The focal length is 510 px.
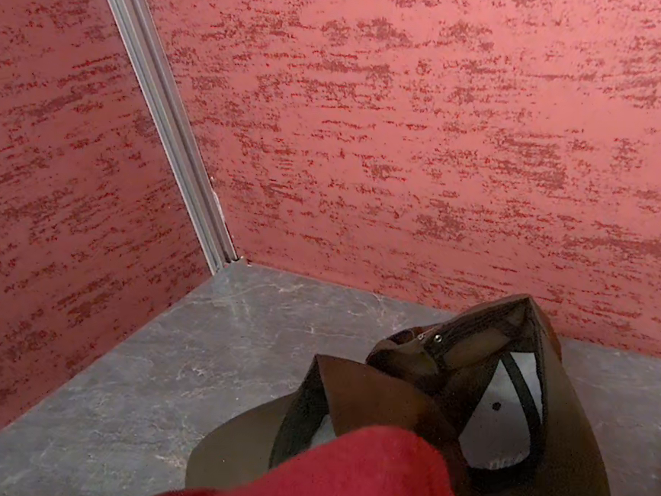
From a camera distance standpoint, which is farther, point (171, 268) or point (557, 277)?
point (171, 268)

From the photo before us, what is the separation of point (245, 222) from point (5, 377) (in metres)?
0.353

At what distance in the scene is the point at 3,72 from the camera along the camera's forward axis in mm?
693

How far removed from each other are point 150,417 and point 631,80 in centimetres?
59.0

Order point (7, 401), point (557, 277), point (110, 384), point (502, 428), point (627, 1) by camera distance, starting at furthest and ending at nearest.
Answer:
point (7, 401) → point (110, 384) → point (557, 277) → point (502, 428) → point (627, 1)

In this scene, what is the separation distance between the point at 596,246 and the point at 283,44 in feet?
1.369

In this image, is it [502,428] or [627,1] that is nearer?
[627,1]

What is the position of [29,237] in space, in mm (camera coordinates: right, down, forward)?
(-359, -9, 736)

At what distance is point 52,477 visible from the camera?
0.584m

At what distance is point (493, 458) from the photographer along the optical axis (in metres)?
0.441

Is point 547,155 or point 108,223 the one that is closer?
point 547,155

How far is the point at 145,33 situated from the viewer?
0.776 meters

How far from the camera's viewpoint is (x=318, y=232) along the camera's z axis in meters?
0.764

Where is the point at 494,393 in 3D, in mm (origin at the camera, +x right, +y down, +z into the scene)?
(170, 139, 499)

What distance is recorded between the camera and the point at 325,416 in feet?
1.363

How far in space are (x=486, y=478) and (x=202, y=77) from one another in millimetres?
608

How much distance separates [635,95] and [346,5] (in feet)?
1.000

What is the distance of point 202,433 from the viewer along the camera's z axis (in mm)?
578

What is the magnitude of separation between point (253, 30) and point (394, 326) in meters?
0.375

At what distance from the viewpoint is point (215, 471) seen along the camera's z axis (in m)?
0.433

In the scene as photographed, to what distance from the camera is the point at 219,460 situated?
0.432 metres

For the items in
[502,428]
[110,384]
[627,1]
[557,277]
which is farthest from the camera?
[110,384]

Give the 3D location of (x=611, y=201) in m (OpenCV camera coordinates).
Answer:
(0.272, -0.043, 0.454)
